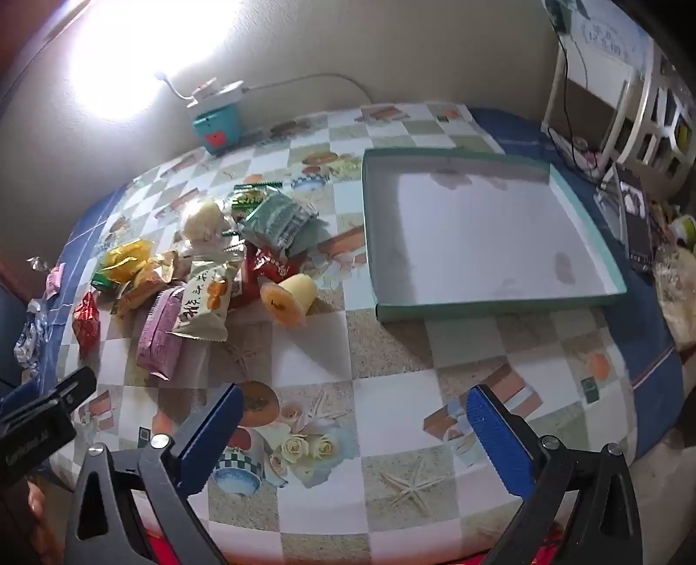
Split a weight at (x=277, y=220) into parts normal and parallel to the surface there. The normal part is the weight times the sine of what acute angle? ~63°
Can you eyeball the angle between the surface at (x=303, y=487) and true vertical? ~90°
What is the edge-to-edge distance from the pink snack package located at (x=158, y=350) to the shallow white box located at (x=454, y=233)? ~18.1 cm
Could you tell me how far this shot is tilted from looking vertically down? ~36°
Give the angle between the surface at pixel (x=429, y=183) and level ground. ~3°
